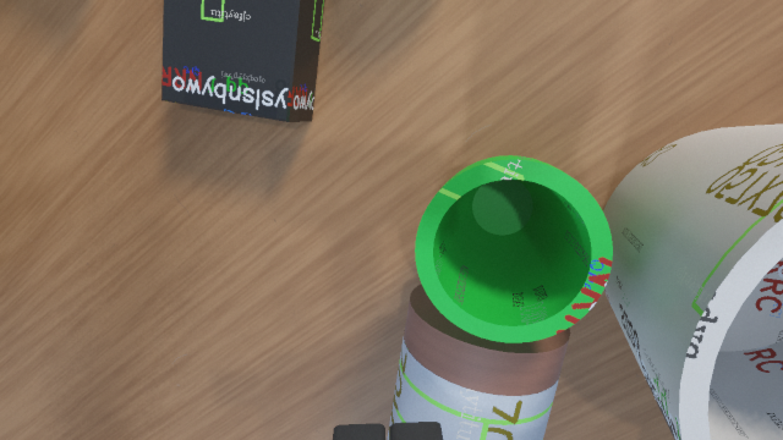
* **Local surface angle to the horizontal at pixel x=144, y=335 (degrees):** 0
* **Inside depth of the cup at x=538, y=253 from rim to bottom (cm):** 6.4
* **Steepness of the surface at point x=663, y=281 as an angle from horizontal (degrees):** 87
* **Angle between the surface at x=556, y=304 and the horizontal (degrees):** 89
